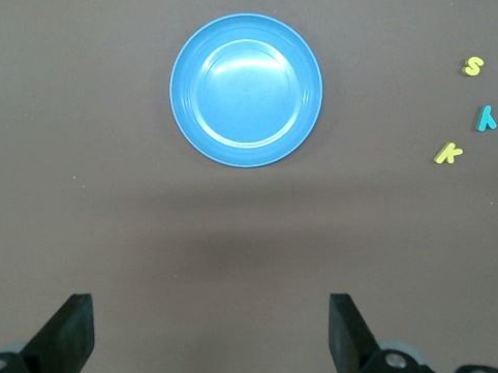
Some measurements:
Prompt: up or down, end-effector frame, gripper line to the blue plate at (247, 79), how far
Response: up 12.5 centimeters

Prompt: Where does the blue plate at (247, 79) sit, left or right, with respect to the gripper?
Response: right

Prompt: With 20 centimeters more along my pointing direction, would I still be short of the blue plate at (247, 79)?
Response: yep

